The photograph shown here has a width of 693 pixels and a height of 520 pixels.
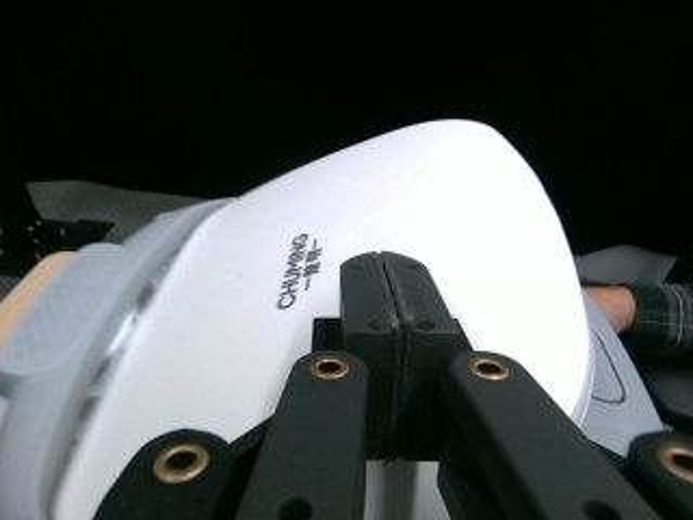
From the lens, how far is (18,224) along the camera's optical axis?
1.520 meters

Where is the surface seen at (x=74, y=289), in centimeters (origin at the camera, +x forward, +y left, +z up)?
(17.1, 10.0, -1.1)

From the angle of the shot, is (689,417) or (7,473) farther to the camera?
(689,417)

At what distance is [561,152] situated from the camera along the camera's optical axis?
1234 millimetres

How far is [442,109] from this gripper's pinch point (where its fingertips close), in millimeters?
1171

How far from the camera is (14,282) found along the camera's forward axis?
1477 millimetres

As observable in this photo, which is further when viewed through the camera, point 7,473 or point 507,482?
point 7,473

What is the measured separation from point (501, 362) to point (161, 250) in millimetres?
160

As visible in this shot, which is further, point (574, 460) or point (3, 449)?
point (3, 449)

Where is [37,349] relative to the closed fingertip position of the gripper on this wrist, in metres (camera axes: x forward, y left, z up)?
(0.036, 0.107, -0.022)

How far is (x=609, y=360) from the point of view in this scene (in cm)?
17.2

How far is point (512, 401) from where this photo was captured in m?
0.065

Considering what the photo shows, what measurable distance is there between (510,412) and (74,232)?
1.879 m

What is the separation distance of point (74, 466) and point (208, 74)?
1.277 meters

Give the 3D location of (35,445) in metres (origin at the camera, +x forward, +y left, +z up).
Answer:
(0.126, 0.085, -0.051)

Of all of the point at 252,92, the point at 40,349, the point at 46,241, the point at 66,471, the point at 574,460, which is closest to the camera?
the point at 574,460

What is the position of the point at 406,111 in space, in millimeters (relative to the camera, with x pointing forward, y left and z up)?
(1207, -152, 380)

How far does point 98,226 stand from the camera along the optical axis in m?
1.696

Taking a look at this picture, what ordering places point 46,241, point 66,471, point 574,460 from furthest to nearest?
1. point 46,241
2. point 66,471
3. point 574,460

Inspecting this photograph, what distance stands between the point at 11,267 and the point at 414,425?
1.828m

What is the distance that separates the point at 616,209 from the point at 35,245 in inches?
72.32

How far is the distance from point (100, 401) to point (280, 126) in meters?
1.228

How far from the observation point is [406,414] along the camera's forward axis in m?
0.083

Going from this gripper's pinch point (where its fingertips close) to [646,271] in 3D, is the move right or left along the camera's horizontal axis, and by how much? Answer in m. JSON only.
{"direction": "right", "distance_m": 0.887}

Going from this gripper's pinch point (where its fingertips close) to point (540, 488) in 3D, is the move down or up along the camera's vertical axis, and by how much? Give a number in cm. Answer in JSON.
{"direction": "down", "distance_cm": 1.7}

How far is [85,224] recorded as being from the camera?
1.707 metres

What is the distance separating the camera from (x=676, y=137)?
1172mm
